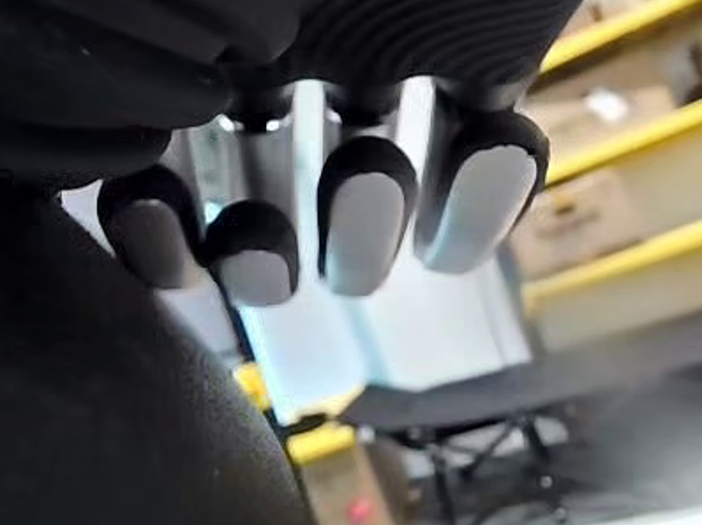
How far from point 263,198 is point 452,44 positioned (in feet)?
0.159

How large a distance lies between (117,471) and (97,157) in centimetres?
5.4

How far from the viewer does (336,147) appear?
0.107 metres

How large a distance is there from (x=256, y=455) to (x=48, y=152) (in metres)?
0.060

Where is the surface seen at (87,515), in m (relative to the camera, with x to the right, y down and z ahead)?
(-0.043, 0.041, 0.082)

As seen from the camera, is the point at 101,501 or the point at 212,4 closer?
the point at 212,4

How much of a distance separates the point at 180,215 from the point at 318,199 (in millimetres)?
27

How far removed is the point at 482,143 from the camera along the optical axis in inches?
3.82

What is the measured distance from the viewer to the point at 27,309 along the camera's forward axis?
71 mm

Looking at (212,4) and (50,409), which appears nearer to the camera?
(212,4)

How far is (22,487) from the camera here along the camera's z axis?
0.255 ft

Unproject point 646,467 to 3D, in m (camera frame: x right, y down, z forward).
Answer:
(0.799, 0.564, 1.569)

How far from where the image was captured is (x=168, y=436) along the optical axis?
7.6cm

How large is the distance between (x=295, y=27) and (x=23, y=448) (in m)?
0.077

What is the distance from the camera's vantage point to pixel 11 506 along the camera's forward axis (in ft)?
0.247

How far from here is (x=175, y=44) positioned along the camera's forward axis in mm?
62

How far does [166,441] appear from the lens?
75 millimetres

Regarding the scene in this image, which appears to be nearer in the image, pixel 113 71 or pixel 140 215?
pixel 113 71

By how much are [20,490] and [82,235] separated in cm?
4.2

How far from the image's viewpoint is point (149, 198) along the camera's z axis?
0.299 ft

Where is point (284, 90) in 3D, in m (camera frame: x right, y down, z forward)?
(-0.013, -0.033, 0.104)
